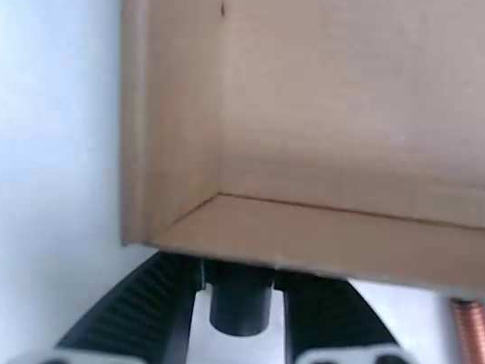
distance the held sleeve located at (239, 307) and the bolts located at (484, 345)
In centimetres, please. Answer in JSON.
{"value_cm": 6.8}
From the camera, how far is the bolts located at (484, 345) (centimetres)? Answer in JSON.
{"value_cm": 11.3}
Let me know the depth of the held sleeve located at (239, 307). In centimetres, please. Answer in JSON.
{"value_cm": 11.6}
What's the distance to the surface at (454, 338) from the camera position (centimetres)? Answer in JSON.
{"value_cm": 12.2}
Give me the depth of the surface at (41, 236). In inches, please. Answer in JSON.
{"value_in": 5.6}
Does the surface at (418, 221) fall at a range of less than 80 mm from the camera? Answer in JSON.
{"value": false}
